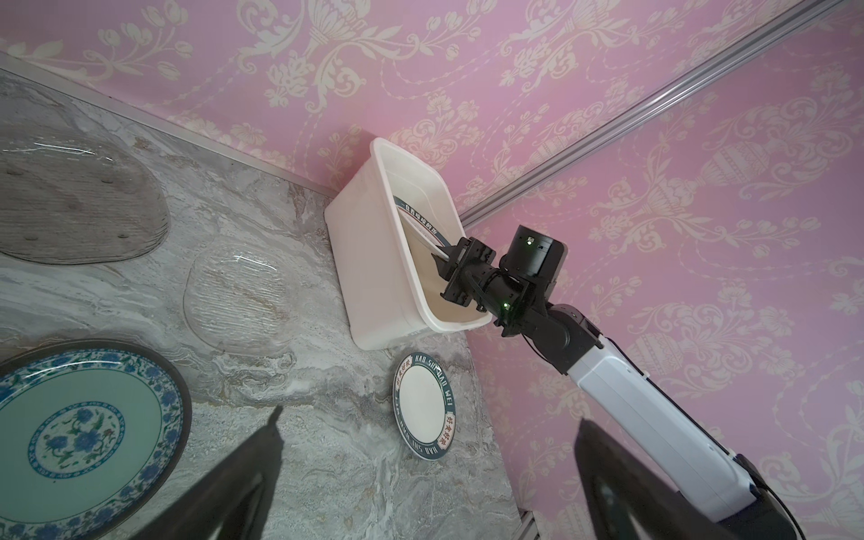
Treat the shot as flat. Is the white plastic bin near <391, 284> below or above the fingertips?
Above
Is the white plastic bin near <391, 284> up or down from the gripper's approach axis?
Down
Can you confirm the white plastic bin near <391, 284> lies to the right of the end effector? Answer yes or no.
No
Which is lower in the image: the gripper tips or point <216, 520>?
Point <216, 520>
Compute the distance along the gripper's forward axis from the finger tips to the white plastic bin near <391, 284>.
34.7 centimetres
